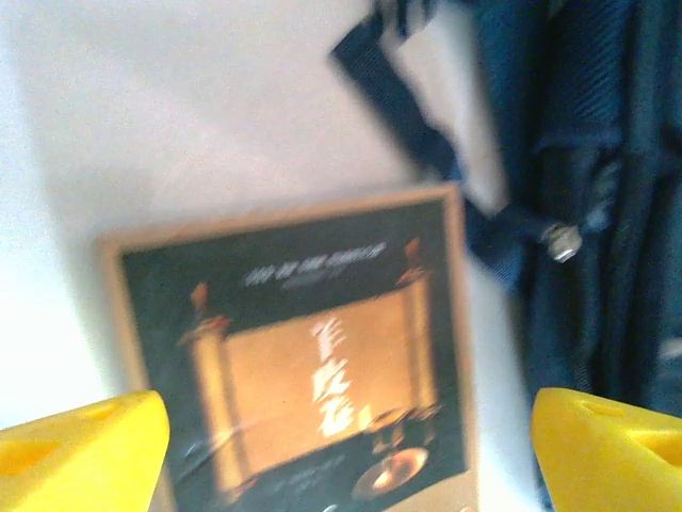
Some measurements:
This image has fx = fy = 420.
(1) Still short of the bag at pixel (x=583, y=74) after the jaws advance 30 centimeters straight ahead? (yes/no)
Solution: no
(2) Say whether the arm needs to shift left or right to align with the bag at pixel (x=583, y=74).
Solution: right
